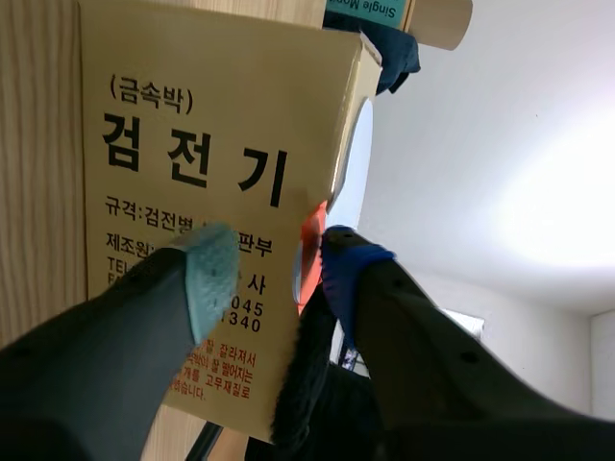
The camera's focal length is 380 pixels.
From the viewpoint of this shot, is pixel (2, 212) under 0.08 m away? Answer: no
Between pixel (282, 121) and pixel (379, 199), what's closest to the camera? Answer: Pixel (282, 121) is nearer.
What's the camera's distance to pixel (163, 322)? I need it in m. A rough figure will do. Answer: Its depth is about 0.08 m.
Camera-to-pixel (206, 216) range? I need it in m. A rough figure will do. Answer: I'd say 0.15 m.
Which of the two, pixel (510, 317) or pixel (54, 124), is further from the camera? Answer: Pixel (510, 317) lies farther out.
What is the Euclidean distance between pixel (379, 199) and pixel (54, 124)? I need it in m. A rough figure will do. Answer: Roughly 1.86 m in a straight line.
